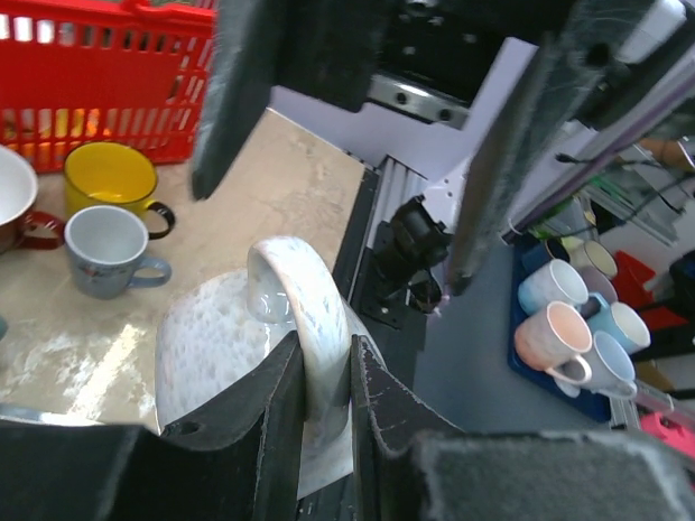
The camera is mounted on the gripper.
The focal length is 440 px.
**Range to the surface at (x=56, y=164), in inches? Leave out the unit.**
19.9

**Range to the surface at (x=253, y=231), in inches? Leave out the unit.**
24.3

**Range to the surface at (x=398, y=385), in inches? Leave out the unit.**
3.7

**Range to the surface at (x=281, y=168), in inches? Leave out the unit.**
28.5

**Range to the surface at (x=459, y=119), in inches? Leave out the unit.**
7.4

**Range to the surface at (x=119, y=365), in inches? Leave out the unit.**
17.2

